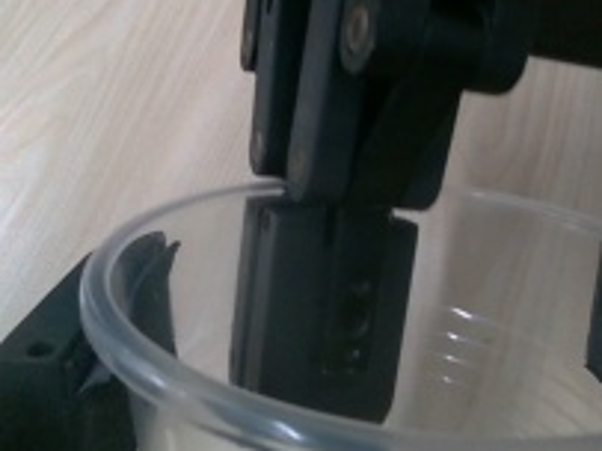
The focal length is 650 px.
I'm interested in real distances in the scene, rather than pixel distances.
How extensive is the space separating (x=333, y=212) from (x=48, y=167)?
0.179 metres

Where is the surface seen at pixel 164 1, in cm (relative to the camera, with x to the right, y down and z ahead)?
(-6.0, -9.8, 28.4)

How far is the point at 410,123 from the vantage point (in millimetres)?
75

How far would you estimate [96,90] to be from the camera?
0.258 meters

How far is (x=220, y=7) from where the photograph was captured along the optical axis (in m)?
0.273

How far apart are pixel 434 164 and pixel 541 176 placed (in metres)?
0.121

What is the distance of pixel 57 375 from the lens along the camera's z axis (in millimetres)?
68

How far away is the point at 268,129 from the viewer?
0.115 meters

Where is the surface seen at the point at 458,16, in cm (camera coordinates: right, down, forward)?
(1.7, -2.2, 6.8)

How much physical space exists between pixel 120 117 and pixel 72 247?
0.191ft

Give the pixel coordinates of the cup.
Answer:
(431,396)

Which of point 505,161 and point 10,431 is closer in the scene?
point 10,431

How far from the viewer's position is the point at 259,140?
118 mm

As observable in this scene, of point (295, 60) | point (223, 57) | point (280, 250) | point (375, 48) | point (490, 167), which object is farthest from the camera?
point (223, 57)

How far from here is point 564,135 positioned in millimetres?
198

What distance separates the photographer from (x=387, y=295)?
0.314 ft

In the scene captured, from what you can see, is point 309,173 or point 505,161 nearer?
point 309,173

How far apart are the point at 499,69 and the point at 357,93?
1.8cm
